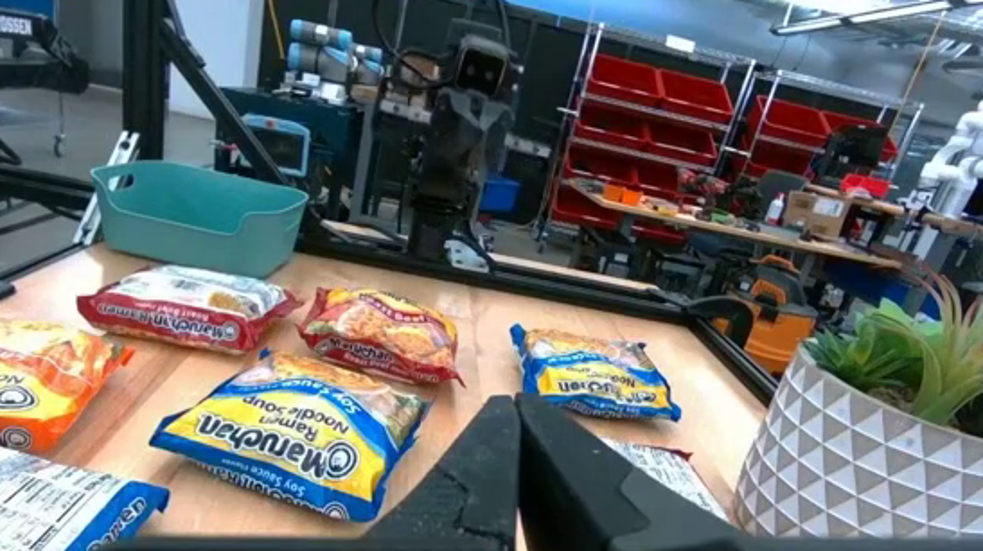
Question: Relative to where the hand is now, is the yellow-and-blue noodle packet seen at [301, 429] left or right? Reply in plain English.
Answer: To grasp the yellow-and-blue noodle packet seen at [301, 429], the jaws have to slide left.

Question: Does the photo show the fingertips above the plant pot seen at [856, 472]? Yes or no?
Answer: Yes.

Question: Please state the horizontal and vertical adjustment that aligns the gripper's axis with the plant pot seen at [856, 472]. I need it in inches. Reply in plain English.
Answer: The alignment correction needed for the plant pot seen at [856, 472] in the gripper's frame is 8.3 in to the right and 5.4 in down.

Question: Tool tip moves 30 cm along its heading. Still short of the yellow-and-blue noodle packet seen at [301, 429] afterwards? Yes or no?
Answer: No

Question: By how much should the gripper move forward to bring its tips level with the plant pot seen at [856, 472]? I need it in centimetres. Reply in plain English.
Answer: Ignoring sideways offset, the plant pot seen at [856, 472] is ahead of the fingertips along the gripper's pointing direction by 17.3 cm.

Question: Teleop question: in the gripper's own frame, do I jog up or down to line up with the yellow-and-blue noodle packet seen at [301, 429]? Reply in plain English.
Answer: In the gripper frame, pointing straight at the yellow-and-blue noodle packet seen at [301, 429] requires the gripper to move down.

